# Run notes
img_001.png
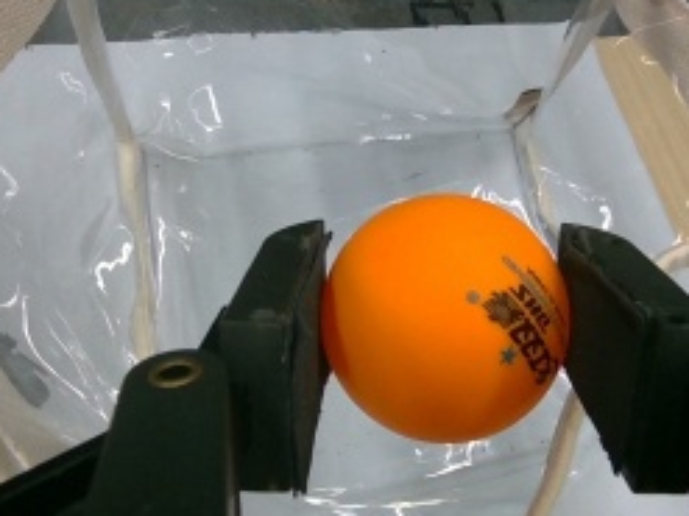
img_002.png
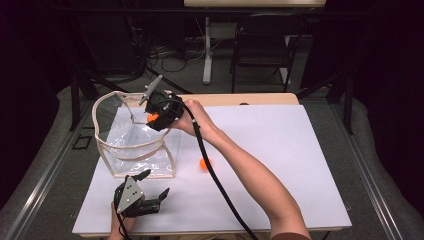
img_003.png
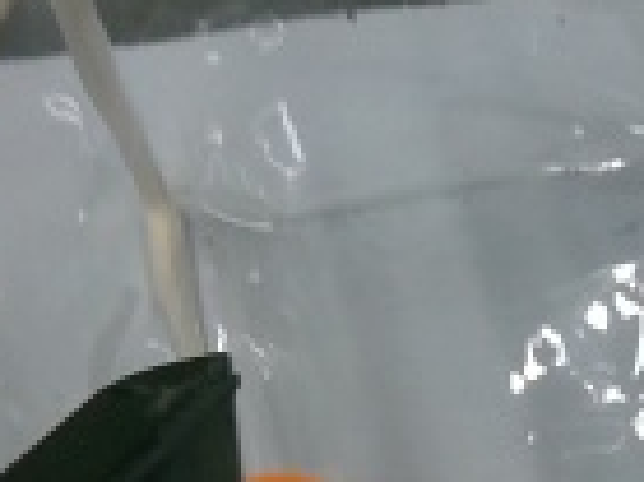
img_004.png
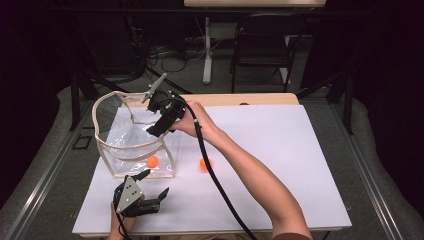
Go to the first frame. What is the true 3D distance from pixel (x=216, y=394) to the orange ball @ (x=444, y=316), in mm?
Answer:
32 mm
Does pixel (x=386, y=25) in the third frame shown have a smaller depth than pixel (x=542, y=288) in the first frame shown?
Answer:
No
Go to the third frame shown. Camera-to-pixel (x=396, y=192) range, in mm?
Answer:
362 mm
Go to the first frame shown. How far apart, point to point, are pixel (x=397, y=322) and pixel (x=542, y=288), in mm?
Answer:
22 mm
